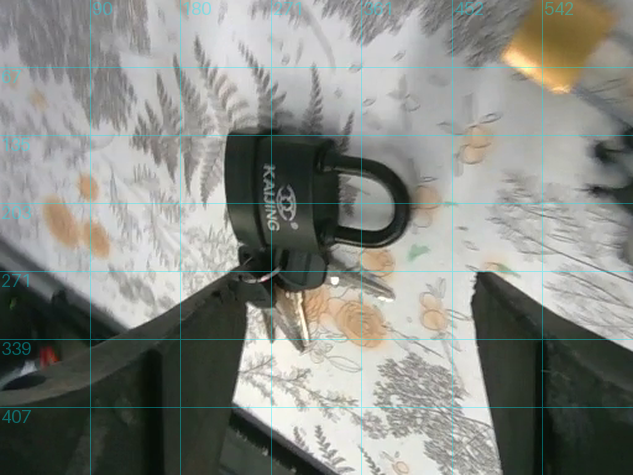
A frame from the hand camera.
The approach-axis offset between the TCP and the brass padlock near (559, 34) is 7.7 cm.
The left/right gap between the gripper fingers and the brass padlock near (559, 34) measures 6.6 cm right.
